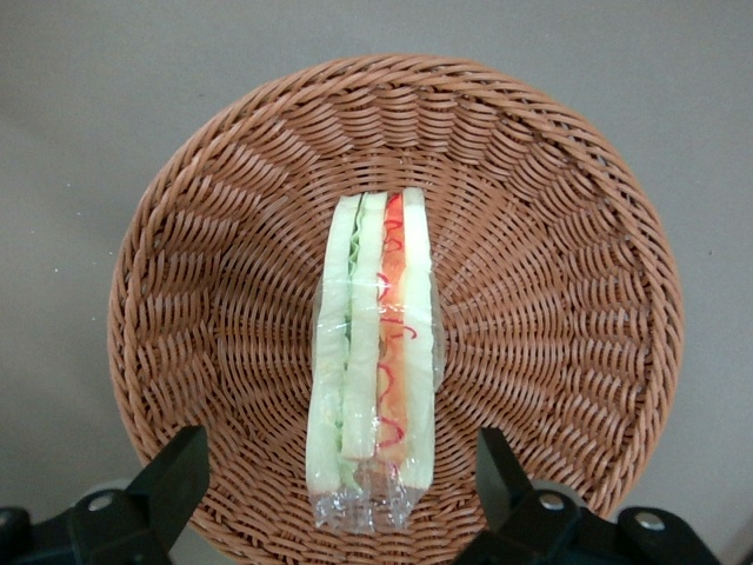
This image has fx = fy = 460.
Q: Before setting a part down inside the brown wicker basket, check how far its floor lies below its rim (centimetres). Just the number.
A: 4.5
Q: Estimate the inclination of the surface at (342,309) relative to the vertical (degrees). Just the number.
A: 45
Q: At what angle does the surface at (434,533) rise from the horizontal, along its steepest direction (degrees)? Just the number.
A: 57
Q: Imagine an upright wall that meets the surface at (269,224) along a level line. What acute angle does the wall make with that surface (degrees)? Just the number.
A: 85
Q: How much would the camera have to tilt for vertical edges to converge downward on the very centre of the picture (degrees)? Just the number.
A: 9
